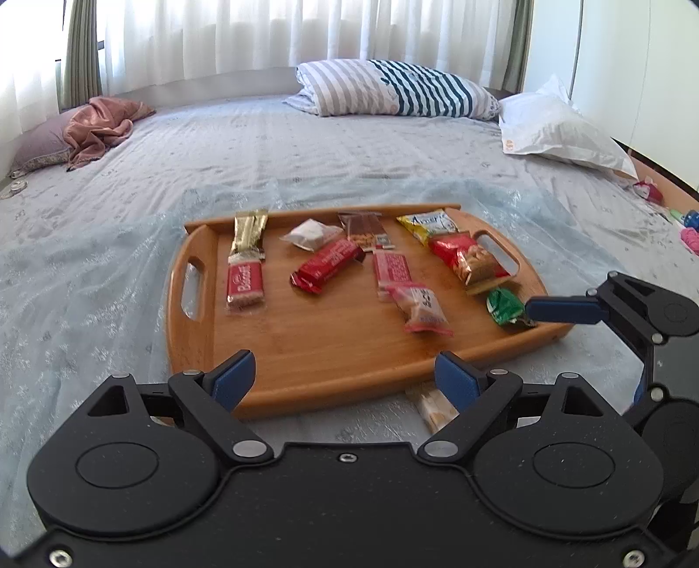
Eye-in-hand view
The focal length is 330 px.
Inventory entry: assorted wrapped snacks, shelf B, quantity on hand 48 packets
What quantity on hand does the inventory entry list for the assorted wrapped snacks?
The entry lists 48 packets on hand.
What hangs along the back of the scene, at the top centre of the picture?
White curtains
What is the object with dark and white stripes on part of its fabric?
A striped pillow or folded bedding
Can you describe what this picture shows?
A robot's gripper is in front of a wooden tray of small wrapped snacks, set on a large covered bed with pillows and curtains behind it.
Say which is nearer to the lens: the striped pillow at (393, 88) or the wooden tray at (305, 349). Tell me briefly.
Pretty sure it's the wooden tray.
